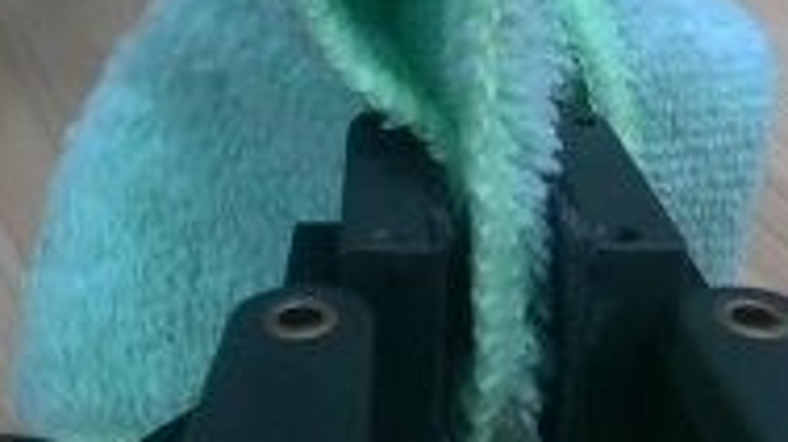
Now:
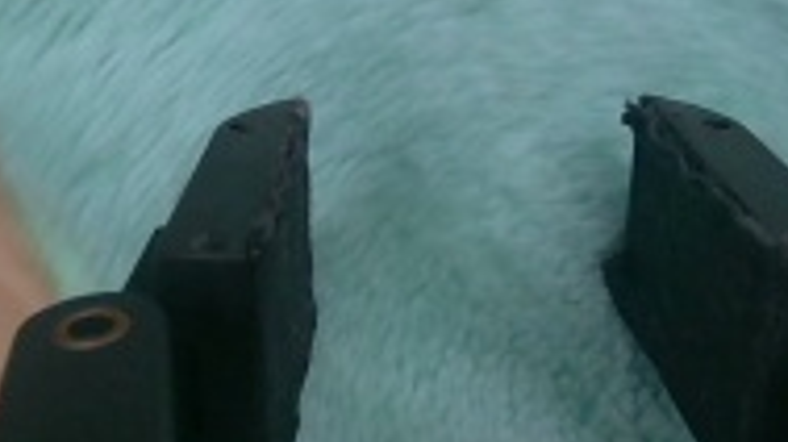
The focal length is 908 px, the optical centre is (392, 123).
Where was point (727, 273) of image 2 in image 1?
on the gripper
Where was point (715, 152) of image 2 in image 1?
on the gripper
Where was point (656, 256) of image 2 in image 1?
on the gripper
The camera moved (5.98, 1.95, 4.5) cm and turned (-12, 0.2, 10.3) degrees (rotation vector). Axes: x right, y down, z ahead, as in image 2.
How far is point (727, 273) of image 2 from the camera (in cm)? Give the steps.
In image 1: it moves with the camera, so can't triangulate
Depth ≈ 7.6 cm
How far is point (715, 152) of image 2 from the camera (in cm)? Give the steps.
In image 1: it moves with the camera, so can't triangulate
Depth ≈ 8.4 cm
